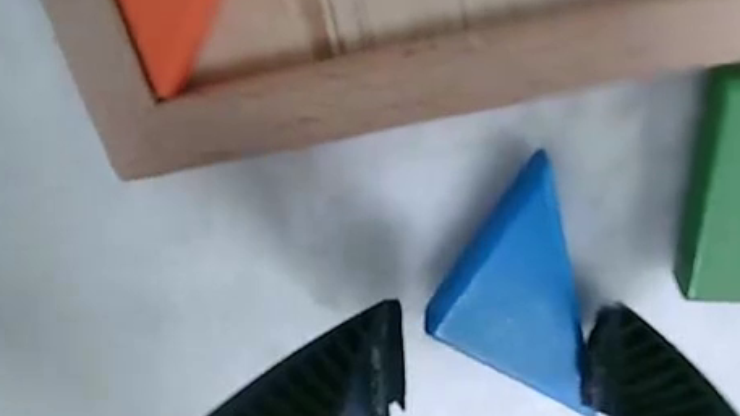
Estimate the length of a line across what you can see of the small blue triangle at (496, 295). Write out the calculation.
Actual span ≈ 2.4 cm
Endpoints: (426, 309), (574, 281)
Span in the image = √((574 − 426)² + (309 − 281)²) = 151 px
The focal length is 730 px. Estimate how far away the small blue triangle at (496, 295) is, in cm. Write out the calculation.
Depth = focal length × actual span / span in the image = 730 × 2.4 / 151 = 11.6 cm
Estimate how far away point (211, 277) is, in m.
0.126
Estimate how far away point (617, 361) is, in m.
0.107
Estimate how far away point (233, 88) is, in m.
0.106
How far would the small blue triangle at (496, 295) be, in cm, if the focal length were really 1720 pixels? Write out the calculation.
Depth = focal length × actual span / span in the image = 1720 × 2.4 / 151 = 27.3 cm
